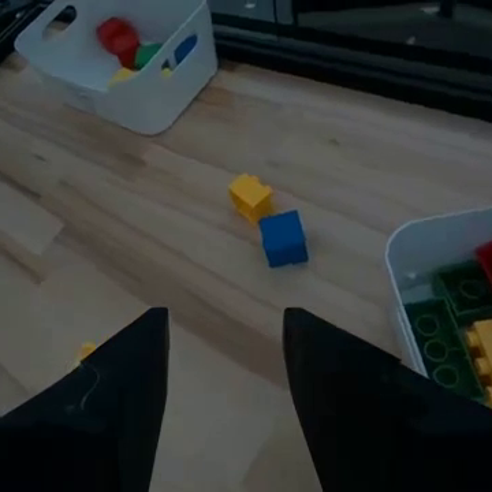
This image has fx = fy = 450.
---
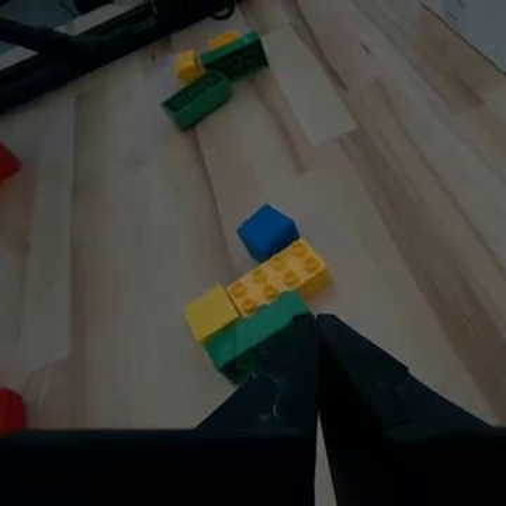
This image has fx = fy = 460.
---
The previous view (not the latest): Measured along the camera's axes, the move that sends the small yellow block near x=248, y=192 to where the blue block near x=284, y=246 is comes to 0.9 inches right, 1.7 inches down and 1.2 inches back.
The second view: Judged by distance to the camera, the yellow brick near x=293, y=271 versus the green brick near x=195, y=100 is closer.
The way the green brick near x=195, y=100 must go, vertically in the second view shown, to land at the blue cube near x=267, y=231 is down.
